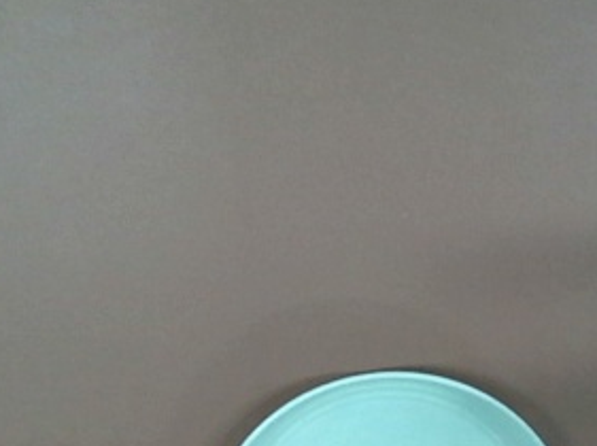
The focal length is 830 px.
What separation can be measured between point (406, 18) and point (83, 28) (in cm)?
15.9

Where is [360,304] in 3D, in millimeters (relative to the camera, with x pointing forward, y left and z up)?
(433, -33, -44)

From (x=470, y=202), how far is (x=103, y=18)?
0.671 ft

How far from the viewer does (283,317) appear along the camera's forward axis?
435mm

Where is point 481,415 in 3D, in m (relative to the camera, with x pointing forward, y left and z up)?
(0.427, -0.098, -0.103)

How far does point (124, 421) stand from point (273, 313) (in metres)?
0.101

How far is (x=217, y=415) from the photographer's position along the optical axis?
441 millimetres

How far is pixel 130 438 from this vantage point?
1.457 feet

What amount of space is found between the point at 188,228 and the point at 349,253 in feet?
0.277

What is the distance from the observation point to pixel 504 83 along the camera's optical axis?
0.421 m

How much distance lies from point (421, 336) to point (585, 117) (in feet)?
0.461

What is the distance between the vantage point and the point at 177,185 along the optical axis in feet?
1.412

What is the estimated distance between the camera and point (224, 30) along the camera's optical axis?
0.423m

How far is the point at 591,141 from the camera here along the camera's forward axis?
16.61 inches

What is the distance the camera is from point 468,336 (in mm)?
433

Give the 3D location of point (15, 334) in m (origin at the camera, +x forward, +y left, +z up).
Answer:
(0.440, 0.149, -0.060)

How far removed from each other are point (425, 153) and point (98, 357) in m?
0.203

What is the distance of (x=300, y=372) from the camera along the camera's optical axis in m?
0.438
